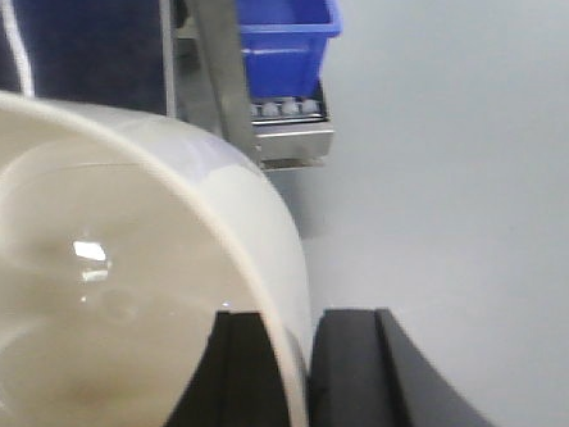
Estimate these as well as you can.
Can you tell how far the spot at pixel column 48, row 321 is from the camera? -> 18 centimetres
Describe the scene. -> A large white, smooth, rounded object fills the lower left, with black gripper fingers at the bottom edge. Behind it is a plain grey surface that looks like a floor. At the top are a grey metal frame and part of a blue container.
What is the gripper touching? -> Apparently a white, rounded, smooth object
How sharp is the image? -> The image is soft and somewhat blurry throughout.
